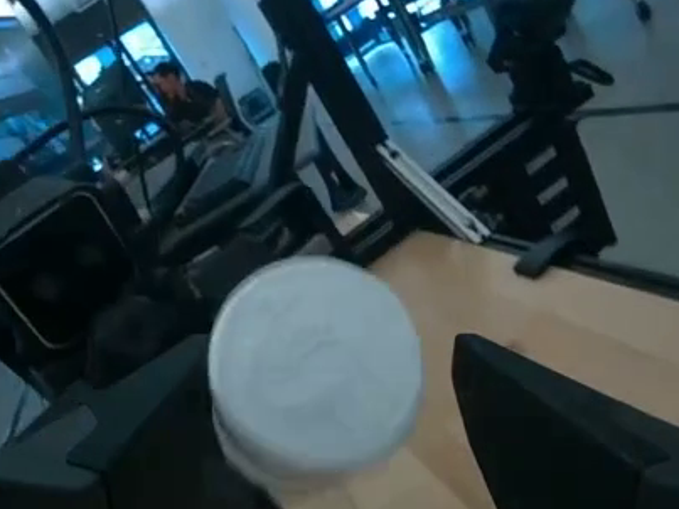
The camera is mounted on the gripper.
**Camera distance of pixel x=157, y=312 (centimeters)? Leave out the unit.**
19.2

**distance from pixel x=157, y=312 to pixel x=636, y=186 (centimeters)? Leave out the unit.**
203.9

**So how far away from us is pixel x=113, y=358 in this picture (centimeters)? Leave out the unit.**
17.9

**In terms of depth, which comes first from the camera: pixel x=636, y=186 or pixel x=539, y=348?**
pixel x=539, y=348

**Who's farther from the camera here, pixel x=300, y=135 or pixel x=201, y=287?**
pixel x=300, y=135

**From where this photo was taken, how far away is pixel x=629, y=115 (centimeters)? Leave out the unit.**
236.9

